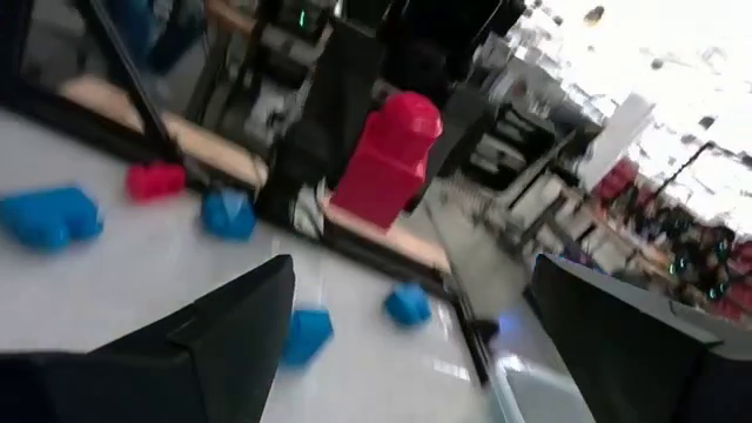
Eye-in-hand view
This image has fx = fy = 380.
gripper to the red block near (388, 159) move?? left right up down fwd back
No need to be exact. 1cm left, 2cm up, 5cm forward.
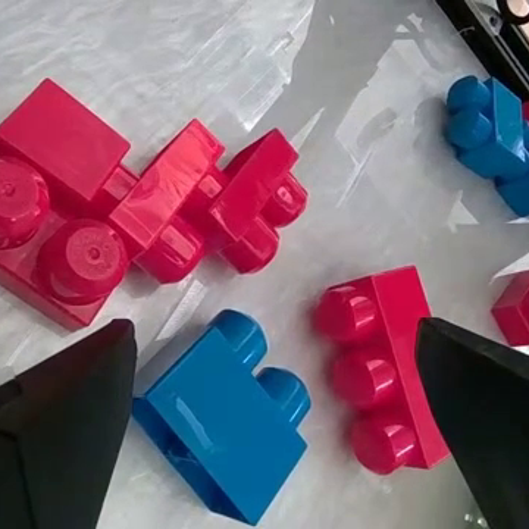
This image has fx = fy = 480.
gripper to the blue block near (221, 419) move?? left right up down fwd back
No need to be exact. 1cm left, 6cm down, 5cm forward.
